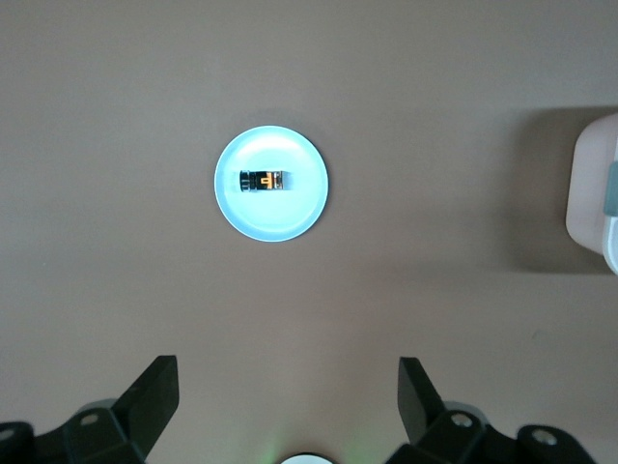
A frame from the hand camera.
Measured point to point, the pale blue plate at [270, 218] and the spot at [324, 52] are 10.7 inches apart.
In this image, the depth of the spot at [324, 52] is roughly 22.4 inches.
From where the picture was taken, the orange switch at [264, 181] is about 22.9 inches away.
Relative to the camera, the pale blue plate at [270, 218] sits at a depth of 24.5 inches.
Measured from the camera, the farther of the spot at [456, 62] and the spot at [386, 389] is the spot at [386, 389].
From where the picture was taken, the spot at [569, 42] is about 21.1 inches away.
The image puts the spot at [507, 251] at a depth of 23.8 inches.
